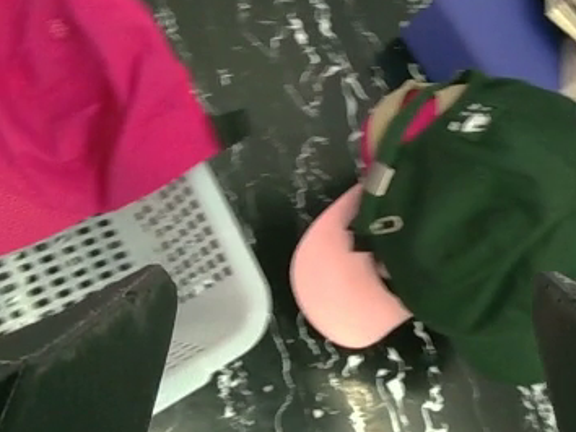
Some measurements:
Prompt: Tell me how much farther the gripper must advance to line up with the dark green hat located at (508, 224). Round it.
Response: Roughly 6 in ahead of the tips.

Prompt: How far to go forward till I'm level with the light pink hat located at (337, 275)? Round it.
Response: Approximately 8 in.

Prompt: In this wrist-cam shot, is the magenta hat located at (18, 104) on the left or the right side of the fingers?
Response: I'd say left.

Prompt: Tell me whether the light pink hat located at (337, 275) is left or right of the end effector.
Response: Left.

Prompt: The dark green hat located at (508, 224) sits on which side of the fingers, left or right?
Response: It's right for the dark green hat located at (508, 224).

